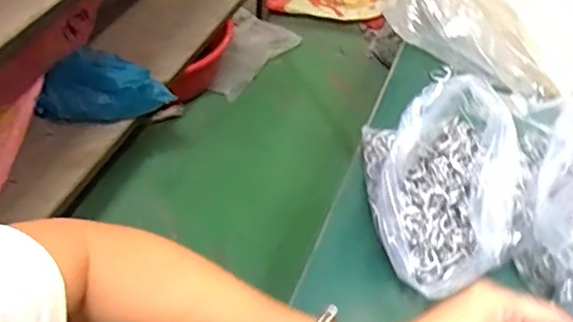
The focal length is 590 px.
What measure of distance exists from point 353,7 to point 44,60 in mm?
1058

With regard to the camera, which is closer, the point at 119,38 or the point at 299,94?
the point at 119,38

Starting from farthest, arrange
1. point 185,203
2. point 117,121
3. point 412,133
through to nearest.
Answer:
point 185,203 → point 117,121 → point 412,133

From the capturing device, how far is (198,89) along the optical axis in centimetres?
165.2

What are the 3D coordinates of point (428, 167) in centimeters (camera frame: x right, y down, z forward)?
(12.3, 0.6, 51.9)

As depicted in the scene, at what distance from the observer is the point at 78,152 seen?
1228 mm

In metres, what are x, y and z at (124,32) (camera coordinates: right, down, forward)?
(-0.403, -0.321, 1.465)

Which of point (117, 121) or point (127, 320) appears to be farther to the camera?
point (117, 121)

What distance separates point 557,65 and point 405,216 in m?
0.323

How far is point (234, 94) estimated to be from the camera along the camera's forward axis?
5.546 feet

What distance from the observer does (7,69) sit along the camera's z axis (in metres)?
1.093

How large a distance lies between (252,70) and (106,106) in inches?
22.74

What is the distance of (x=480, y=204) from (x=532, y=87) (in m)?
0.260

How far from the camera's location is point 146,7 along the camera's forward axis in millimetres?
1514

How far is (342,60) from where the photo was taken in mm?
1744

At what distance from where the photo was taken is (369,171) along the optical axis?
559 millimetres

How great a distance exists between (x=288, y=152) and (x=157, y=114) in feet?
1.188

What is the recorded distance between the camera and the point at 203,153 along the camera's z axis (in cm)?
156.9

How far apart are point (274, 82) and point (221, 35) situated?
0.828ft

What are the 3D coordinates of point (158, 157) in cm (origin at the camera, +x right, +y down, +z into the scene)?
(-32.7, -0.9, 150.3)

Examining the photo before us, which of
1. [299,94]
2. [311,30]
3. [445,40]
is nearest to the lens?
[445,40]

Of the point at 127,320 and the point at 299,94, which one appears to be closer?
the point at 127,320

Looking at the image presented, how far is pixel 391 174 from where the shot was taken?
481mm
